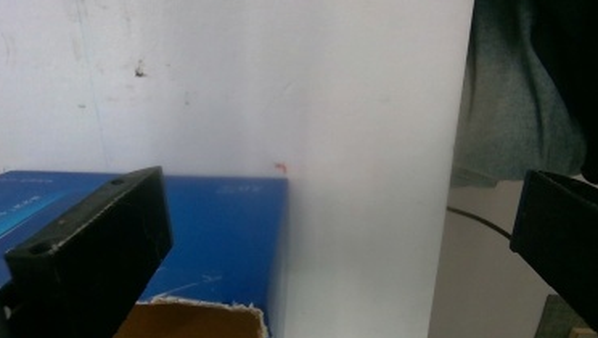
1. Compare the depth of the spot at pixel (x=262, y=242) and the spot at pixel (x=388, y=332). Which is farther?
the spot at pixel (x=388, y=332)
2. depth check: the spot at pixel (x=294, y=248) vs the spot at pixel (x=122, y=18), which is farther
the spot at pixel (x=294, y=248)
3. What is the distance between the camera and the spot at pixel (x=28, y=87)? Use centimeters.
roughly 28.4 cm
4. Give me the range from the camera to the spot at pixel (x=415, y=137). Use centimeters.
roughly 28.6 cm
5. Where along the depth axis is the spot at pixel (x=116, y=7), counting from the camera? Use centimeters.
roughly 26.3 cm
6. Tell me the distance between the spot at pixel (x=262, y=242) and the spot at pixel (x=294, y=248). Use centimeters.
roughly 12.6 cm
